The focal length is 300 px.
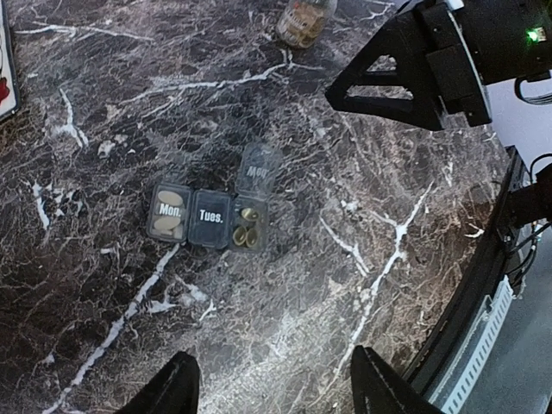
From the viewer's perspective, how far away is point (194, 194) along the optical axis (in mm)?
204

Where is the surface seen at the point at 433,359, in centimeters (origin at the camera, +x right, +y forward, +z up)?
(18.0, 26.1, -16.5)

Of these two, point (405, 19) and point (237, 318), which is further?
point (237, 318)

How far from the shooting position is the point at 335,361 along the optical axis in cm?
22.5

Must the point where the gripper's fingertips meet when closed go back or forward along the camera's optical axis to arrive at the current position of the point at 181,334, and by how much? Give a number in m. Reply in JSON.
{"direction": "forward", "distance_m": 0.101}

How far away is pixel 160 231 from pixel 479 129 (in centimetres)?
55.6

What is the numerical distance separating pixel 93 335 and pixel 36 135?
167 mm

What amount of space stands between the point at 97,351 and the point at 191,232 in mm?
112

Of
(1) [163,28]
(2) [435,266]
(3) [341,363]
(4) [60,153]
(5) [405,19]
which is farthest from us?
(2) [435,266]

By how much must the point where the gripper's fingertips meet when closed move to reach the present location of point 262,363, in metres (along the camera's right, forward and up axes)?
(-0.007, 0.113, -0.065)

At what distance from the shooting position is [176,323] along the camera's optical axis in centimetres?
19.4

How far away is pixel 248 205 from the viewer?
215 millimetres

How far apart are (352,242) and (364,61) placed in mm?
166

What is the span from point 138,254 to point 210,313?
68mm

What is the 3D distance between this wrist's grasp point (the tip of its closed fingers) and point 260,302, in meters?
0.129

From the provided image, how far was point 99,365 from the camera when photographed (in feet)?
0.540

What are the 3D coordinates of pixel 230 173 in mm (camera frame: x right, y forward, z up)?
(-31, 243, 28)

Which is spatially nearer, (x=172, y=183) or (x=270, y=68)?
(x=172, y=183)

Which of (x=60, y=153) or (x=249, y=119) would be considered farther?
(x=249, y=119)

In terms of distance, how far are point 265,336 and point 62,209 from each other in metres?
0.183

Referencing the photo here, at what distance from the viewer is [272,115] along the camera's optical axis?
275 mm

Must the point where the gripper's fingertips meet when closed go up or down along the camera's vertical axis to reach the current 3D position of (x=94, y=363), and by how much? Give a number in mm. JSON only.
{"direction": "down", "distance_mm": 55}

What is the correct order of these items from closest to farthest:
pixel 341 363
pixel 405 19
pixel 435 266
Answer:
1. pixel 405 19
2. pixel 341 363
3. pixel 435 266

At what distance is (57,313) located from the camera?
164 millimetres

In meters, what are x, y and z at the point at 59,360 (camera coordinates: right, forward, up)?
(-0.148, 0.154, -0.108)

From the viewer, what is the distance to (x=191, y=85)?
0.835 ft

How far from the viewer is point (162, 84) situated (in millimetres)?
245
